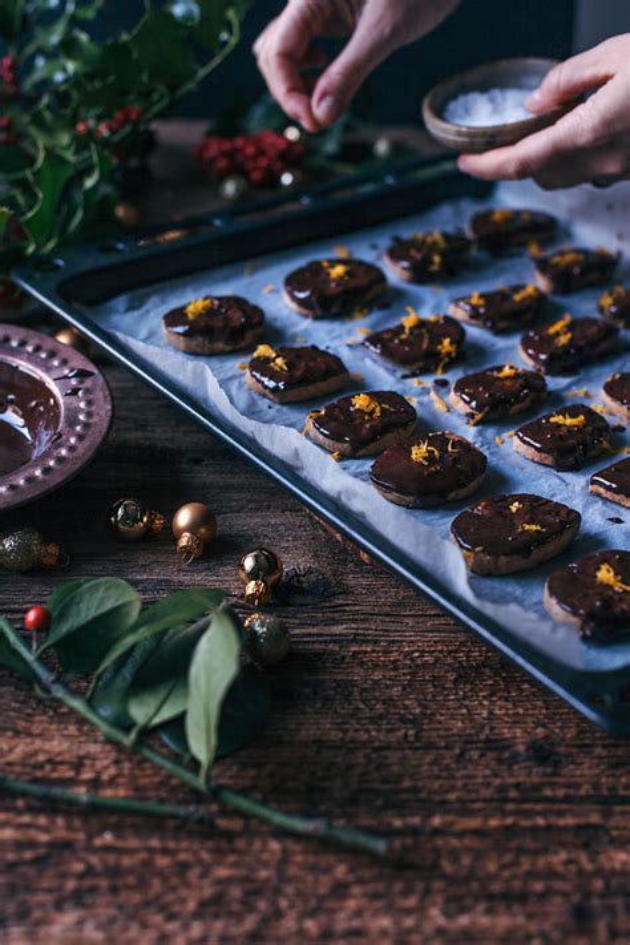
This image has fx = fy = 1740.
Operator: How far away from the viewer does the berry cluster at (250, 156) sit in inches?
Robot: The depth is 45.7 inches.
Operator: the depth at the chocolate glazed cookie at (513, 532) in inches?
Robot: 31.0 inches, roughly.
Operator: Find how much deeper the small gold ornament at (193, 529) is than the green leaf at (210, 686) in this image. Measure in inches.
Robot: By about 4.8 inches.
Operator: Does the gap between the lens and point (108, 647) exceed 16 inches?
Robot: Yes
